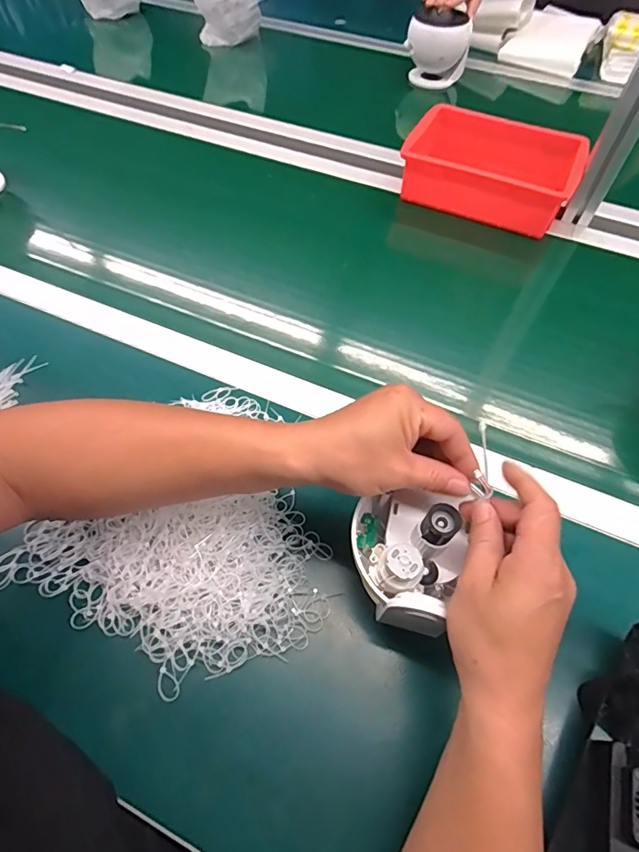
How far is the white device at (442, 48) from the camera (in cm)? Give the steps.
Edge pixels: (440, 8), (440, 90)
Physical size ~ 16.3 cm
Apparent size = 90 - 8 = 82 px
Focal length ~ 460 px
Distance from the camera = focal length * physical size / apparent size = 460 * 16.3 / 82 = 91.4 cm
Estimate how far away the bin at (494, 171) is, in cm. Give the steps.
Edge pixels: (403, 141), (576, 190)
Physical size ~ 27.2 cm
Apparent size = sqrt((576 - 403)**2 + (190 - 141)**2) = 180 px
Distance from the camera = focal length * physical size / apparent size = 460 * 27.2 / 180 = 69.5 cm
